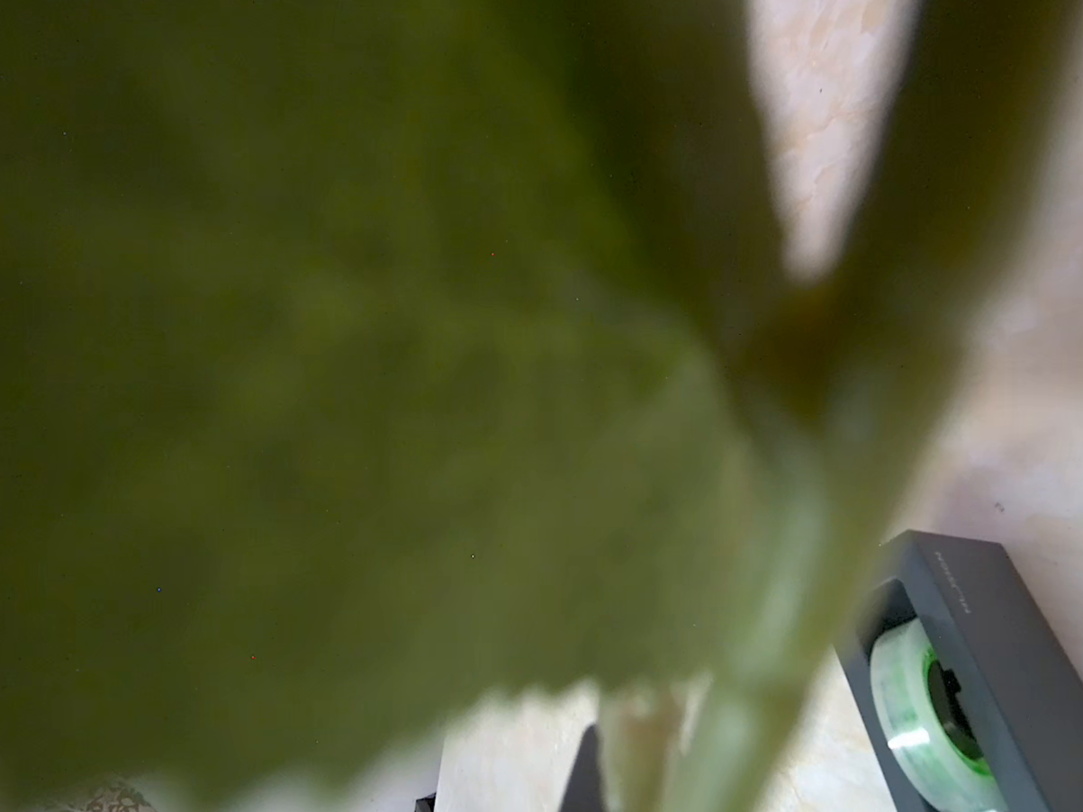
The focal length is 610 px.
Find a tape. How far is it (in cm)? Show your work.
Location: (936, 754)
Endpoints: (888, 748), (951, 719)
Size in pixels = √((951 - 888)² + (748 - 719)²) = 69 px
Physical size ≈ 1.9 cm
Depth = focal length · physical size / size in pixels = 610 · 1.9 / 69 = 16.8 cm
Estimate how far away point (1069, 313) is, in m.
0.220
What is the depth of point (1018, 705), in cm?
17.1
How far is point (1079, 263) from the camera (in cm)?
22.0
